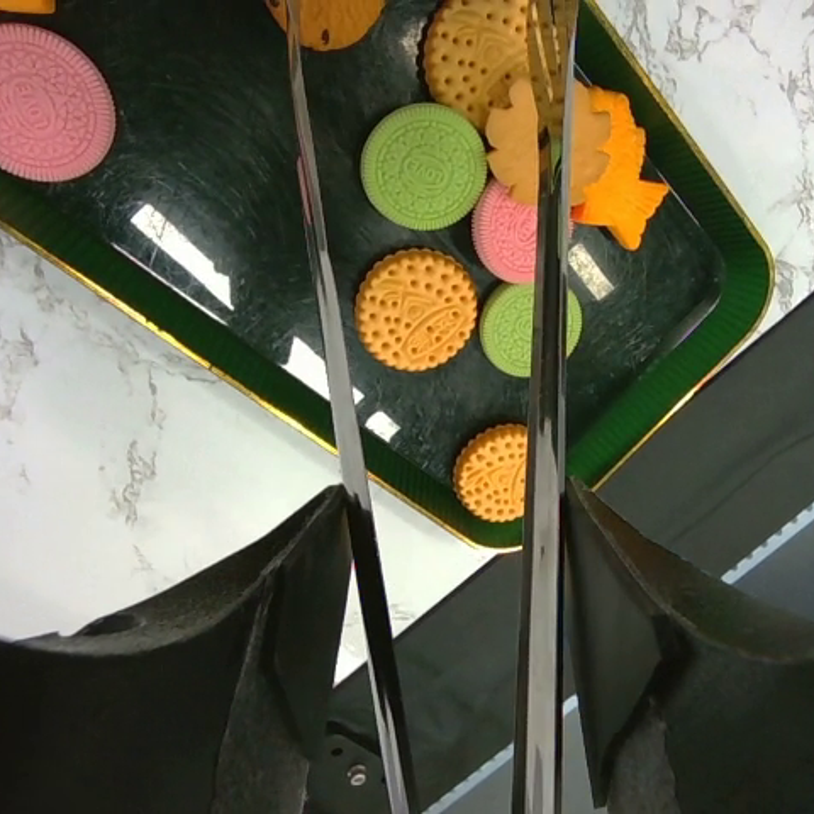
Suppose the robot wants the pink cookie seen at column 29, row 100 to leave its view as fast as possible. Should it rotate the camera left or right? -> Right
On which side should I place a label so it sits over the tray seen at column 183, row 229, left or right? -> Left
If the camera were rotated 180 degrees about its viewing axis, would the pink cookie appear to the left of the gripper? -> No
